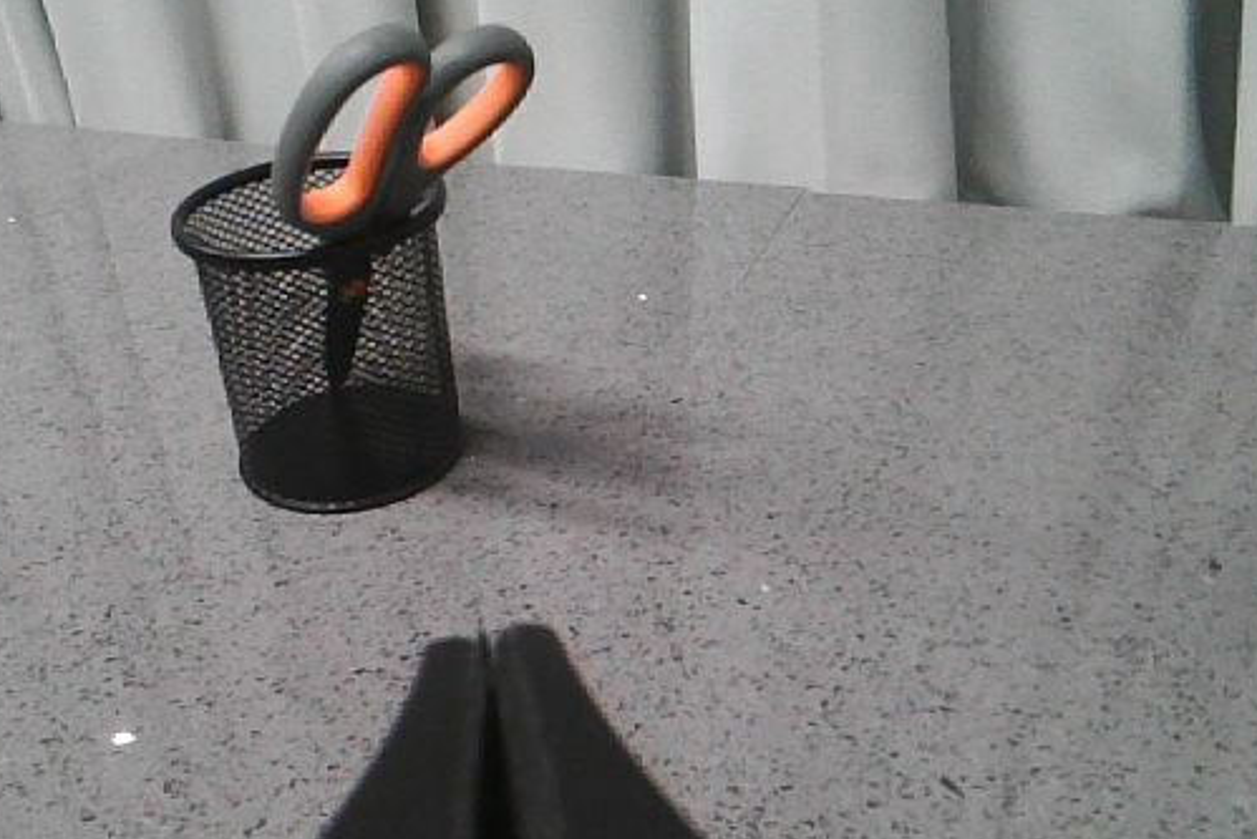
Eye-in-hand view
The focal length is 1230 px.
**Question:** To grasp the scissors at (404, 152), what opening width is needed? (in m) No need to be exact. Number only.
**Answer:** 0.08

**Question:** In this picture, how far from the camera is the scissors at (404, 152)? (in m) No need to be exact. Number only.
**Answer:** 0.34

